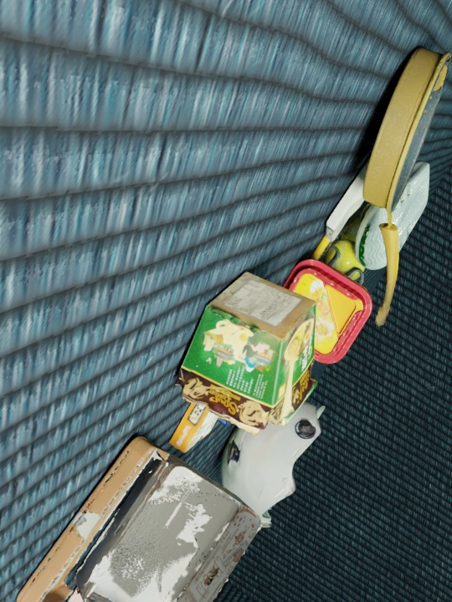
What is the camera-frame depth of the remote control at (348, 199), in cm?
103.2
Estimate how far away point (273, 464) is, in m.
1.383
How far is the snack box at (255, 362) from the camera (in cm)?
72.9
